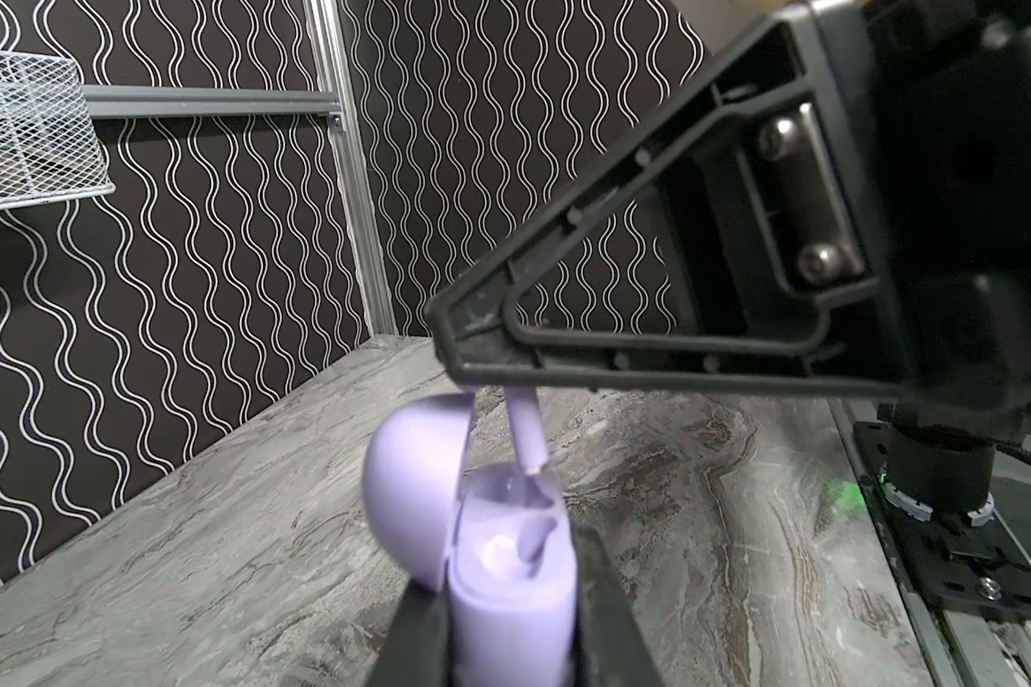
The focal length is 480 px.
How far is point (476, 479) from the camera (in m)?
0.085
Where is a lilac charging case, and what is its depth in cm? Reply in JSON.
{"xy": [476, 537], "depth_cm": 7.5}
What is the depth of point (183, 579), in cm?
41.5
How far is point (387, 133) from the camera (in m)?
0.850
